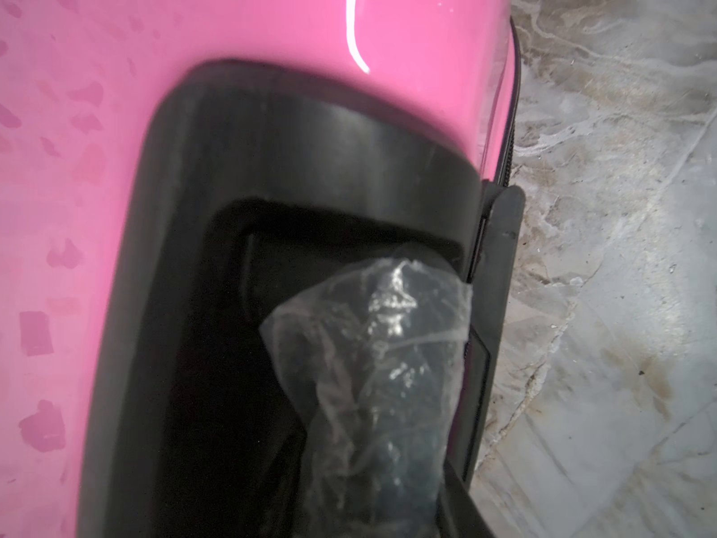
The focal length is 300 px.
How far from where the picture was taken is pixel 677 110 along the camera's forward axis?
8.06 inches

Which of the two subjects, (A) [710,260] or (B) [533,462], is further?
(B) [533,462]

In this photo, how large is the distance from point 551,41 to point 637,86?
0.222 feet

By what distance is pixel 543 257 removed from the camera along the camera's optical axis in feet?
0.775

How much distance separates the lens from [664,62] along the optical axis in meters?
0.207

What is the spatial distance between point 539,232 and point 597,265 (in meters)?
0.045

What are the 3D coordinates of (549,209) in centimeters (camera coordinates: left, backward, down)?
(-14.9, -23.5, -4.3)

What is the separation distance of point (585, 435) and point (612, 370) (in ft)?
0.168

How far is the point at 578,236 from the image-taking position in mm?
227

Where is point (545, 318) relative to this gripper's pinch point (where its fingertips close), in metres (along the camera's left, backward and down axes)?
(-0.147, -0.142, -0.016)

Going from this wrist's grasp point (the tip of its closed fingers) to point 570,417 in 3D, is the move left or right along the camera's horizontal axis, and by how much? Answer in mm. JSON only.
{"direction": "right", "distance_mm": 164}

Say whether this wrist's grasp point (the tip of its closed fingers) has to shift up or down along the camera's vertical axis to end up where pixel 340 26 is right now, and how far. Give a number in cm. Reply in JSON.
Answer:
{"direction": "up", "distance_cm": 9.5}

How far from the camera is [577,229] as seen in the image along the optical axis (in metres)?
0.227

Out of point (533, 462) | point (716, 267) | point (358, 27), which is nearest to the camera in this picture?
point (358, 27)

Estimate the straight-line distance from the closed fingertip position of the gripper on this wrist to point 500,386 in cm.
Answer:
19.9

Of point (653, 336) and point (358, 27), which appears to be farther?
point (653, 336)

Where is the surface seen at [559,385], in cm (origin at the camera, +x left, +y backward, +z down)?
(-15.9, -23.3, 8.6)

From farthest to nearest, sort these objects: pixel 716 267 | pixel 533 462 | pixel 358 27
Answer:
pixel 533 462 > pixel 716 267 > pixel 358 27

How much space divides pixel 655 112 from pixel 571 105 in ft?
0.169

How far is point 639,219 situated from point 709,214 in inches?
1.45

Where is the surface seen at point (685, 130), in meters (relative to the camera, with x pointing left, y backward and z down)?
(-0.222, -0.203, -0.088)

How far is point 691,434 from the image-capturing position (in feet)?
0.664

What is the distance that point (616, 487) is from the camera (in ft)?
0.718

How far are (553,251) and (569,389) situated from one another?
0.101 metres

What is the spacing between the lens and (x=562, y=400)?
23.2cm

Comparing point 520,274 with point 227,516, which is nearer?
point 227,516

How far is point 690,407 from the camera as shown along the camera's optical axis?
202mm
